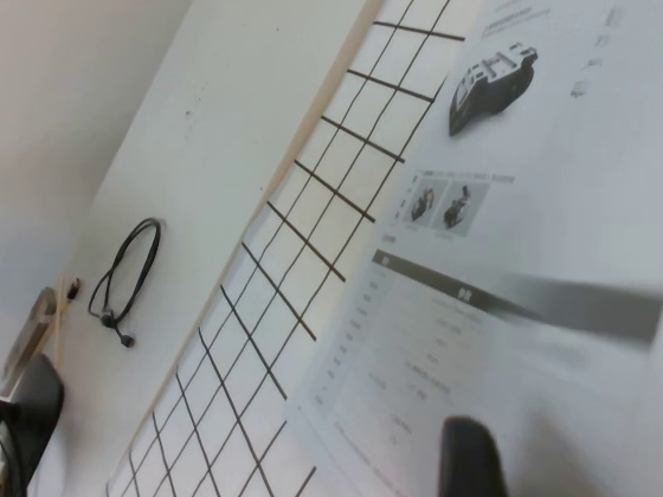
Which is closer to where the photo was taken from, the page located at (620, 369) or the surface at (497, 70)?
page located at (620, 369)
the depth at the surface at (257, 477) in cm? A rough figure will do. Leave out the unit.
45
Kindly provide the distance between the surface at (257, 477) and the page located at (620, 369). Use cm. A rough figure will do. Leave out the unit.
27
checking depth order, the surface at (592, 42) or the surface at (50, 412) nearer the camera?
surface at (592, 42)
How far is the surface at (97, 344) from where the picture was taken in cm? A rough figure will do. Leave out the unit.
84
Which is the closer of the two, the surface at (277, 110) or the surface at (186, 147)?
surface at (277, 110)
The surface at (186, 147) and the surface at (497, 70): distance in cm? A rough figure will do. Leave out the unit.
58
